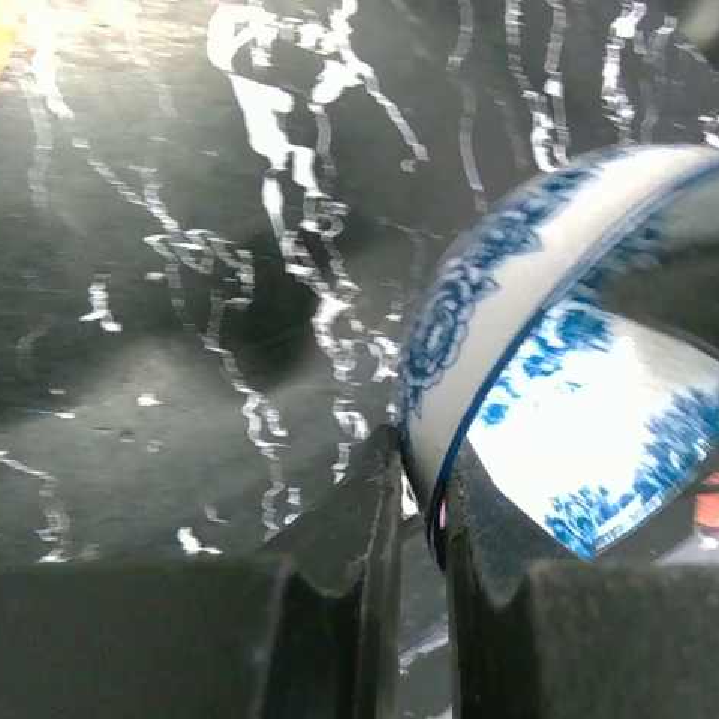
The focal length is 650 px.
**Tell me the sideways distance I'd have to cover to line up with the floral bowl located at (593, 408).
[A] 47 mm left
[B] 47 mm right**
B

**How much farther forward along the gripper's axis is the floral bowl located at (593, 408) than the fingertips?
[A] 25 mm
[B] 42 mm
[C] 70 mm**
A

